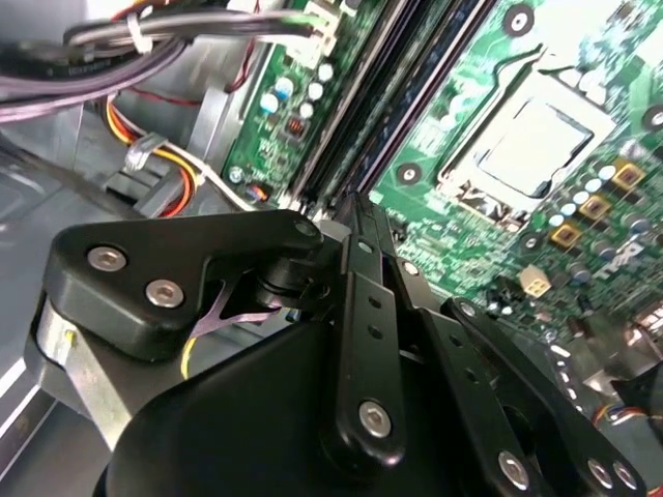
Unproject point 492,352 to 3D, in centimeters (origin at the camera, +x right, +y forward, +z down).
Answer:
(4.4, 11.0, 2.9)

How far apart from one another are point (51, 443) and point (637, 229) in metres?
0.285

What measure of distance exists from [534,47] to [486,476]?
0.530 ft

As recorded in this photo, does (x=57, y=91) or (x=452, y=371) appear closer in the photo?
(x=452, y=371)

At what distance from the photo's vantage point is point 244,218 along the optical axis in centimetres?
10.8

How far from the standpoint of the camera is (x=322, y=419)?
66mm

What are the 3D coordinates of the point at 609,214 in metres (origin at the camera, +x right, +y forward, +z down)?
(0.137, 0.199, -0.015)

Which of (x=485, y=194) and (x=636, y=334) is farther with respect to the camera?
(x=636, y=334)

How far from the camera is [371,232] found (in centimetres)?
14.3

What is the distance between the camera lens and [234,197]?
0.204 m

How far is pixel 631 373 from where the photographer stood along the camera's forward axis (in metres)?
0.215

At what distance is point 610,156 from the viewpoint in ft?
0.595

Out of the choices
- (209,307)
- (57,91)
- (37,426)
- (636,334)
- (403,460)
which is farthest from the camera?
(636,334)

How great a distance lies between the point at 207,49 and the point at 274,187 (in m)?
0.071

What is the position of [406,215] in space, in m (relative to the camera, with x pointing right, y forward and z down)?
(0.039, 0.211, -0.015)

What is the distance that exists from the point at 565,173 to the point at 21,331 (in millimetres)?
209

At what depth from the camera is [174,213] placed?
0.187m

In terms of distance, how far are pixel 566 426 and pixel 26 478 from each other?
195mm

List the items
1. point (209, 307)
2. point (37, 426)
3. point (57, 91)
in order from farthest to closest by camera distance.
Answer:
point (37, 426)
point (57, 91)
point (209, 307)

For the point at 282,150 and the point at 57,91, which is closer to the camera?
the point at 57,91

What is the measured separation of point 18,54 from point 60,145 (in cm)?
4.9

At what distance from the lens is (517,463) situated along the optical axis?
0.068 meters

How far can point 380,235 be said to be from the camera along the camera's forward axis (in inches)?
5.70
